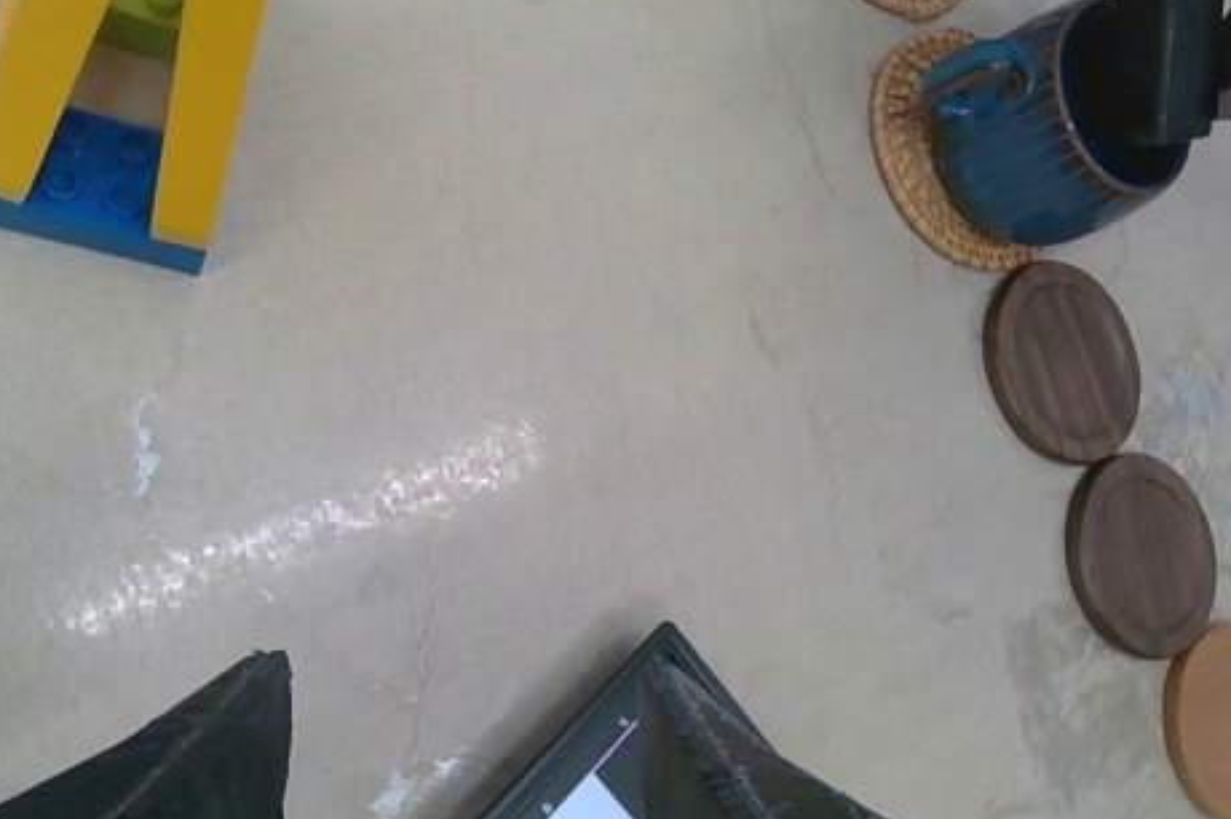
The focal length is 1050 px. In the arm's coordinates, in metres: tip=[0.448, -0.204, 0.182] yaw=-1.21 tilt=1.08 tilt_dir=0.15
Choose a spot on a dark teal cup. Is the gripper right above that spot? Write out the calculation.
Dark teal cup: at (1028, 159)
Spot straight below the gripper: (268, 699)
Error right in the image: about 0.261 m
Error up in the image: about 0.200 m
Image right, in the arm's axes = (cos(yaw), sin(yaw)) = (cos(-1.21), sin(-1.21)) = (0.353, -0.936)
Image up, in the arm's axes = (-sin(yaw), cos(yaw)) = (0.936, 0.353)
Move = error right * image right + error up * image up = 0.261 * (0.353, -0.936) + 0.200 * (0.936, 0.353) = (0.279, -0.174) m
New position = tip + move = (0.448, -0.204) + (0.279, -0.174) = (0.727, -0.378) m
Length of the move = sqrt(0.279^2 + (-0.174)^2) = 0.329 m
Lined up (within 0.02 m)? 0.329 >= 0.02, so no
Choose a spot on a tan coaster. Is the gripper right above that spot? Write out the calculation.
Tan coaster: at (897, 113)
Spot straight below the gripper: (268, 699)
Error right in the image: about 0.242 m
Error up in the image: about 0.239 m
Image right, in the arm's axes = (cos(yaw), sin(yaw)) = (cos(-1.21), sin(-1.21)) = (0.353, -0.936)
Image up, in the arm's axes = (-sin(yaw), cos(yaw)) = (0.936, 0.353)
Move = error right * image right + error up * image up = 0.242 * (0.353, -0.936) + 0.239 * (0.936, 0.353) = (0.309, -0.142) m
New position = tip + move = (0.448, -0.204) + (0.309, -0.142) = (0.757, -0.346) m
Length of the move = sqrt(0.309^2 + (-0.142)^2) = 0.340 m
Lined up (within 0.02 m)? 0.340 >= 0.02, so no
